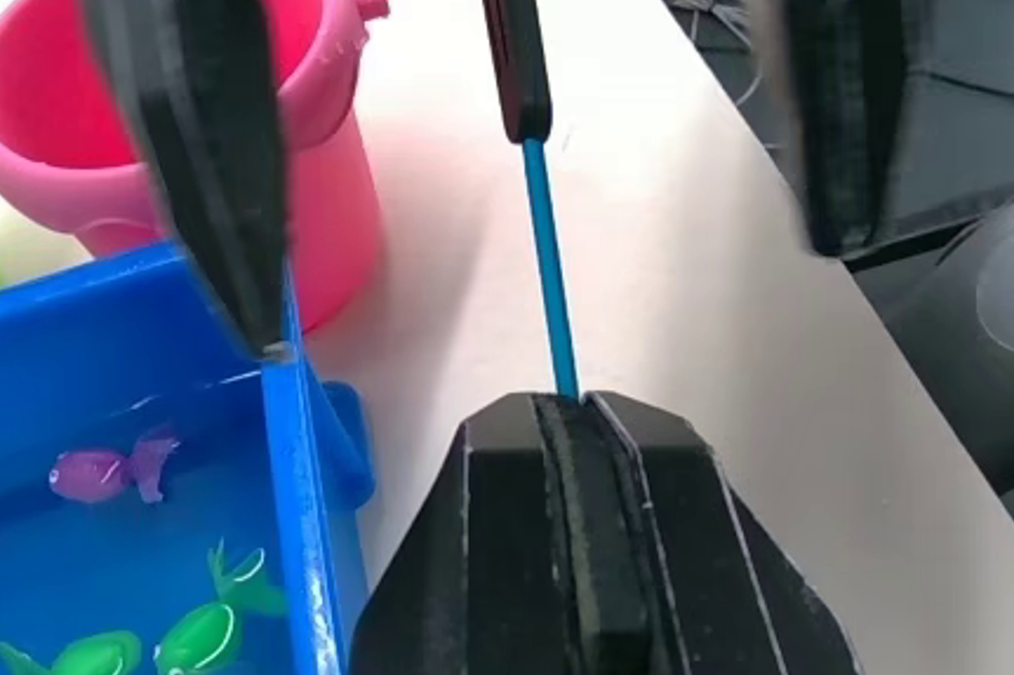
Prompt: What depth does the camera see the green fish near (203,643) at?
Response: 9.3 inches

Prompt: What depth does the camera see the pink fish near (88,473) at?
Response: 10.6 inches

Prompt: To pick up the green fish near (203,643), how wide is it across?
Response: 0.6 inches

Prompt: What's the span of the green fish near (203,643) along its longest direction?
Response: 0.9 inches

